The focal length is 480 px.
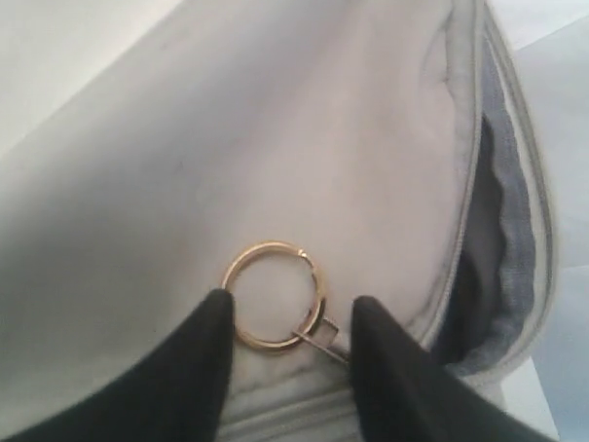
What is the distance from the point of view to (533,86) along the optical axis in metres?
0.49

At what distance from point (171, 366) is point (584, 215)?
1.745 ft

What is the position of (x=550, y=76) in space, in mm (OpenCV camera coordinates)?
(256, -145, 479)

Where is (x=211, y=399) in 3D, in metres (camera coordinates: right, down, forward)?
(-0.016, 0.036, 0.098)

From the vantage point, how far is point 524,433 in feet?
0.22

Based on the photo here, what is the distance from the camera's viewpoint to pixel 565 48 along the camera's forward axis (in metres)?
0.46

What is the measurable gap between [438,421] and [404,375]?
0.045 ft

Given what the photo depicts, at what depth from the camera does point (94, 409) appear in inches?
2.71

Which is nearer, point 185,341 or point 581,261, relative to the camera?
point 185,341

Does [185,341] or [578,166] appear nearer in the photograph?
[185,341]

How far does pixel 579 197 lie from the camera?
50.0 centimetres

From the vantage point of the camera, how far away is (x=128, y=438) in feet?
0.20

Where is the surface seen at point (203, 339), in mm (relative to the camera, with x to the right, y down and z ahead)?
(-17, 22, 92)

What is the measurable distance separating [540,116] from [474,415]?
0.51m

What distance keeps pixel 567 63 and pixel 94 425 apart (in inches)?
20.67

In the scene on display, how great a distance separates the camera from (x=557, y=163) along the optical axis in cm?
50.5

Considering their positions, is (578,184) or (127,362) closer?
(127,362)

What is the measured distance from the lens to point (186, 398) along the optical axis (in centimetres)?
7.5

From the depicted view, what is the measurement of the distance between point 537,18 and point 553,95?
7.7 centimetres

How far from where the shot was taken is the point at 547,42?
18.54 inches
